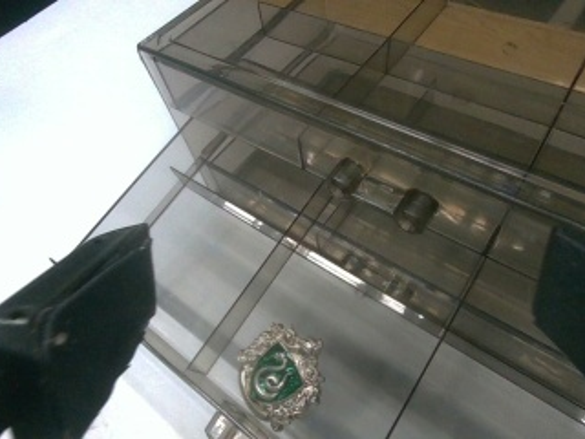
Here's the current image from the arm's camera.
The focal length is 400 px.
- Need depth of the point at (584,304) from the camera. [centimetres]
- That's 7 cm.
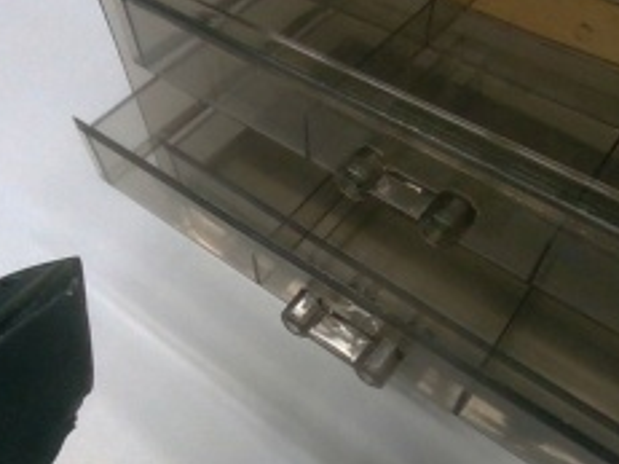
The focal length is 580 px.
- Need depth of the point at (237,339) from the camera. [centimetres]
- That's 22 cm.
